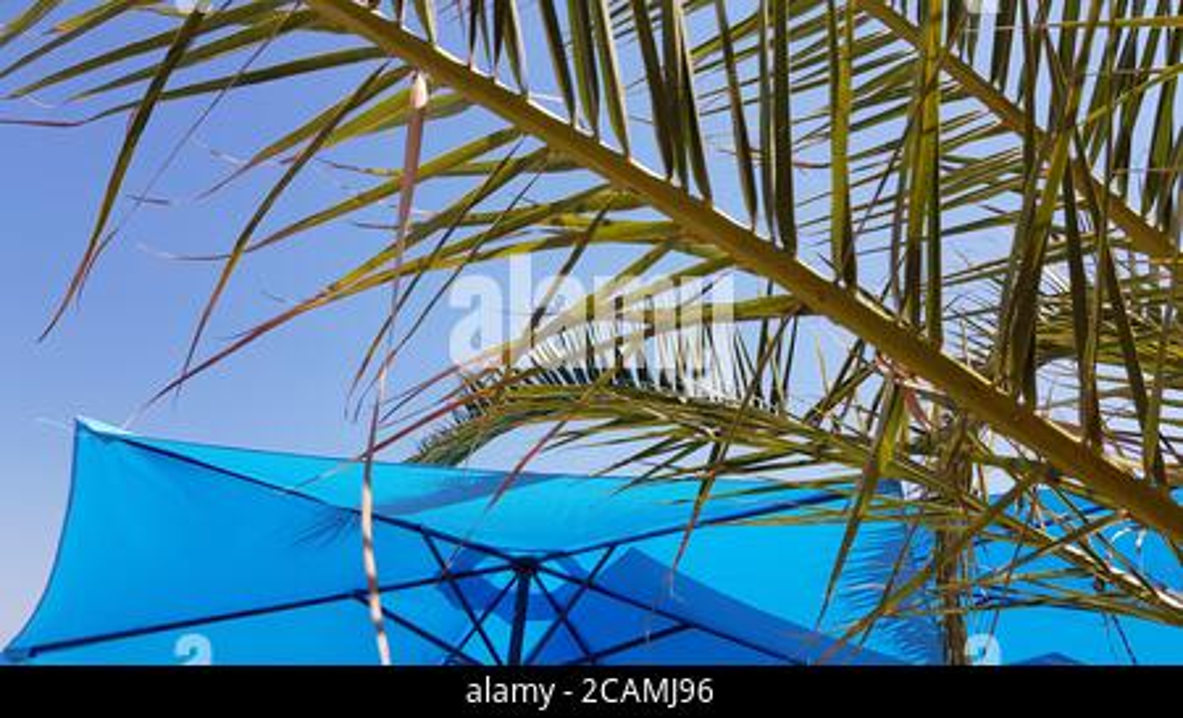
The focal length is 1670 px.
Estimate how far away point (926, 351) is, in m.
2.092
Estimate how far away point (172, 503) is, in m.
4.245
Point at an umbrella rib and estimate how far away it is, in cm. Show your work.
Position in the image: (240, 614)
Opposite edges: (14, 650), (508, 566)
Apparent span = √((508 − 14)² + (650 − 566)²) = 501 px
Real span ≈ 135.1 cm
Depth = focal length × real span / apparent span = 1670 × 135.1 / 501 = 450.3 cm
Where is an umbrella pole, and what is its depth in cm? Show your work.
Position in the image: (521, 606)
Opposite edges: (513, 664), (527, 561)
Apparent span = √((527 − 513)² + (664 − 561)²) = 104 px
Real span ≈ 28.0 cm
Depth = focal length × real span / apparent span = 1670 × 28.0 / 104 = 449.6 cm
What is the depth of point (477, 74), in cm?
208.0
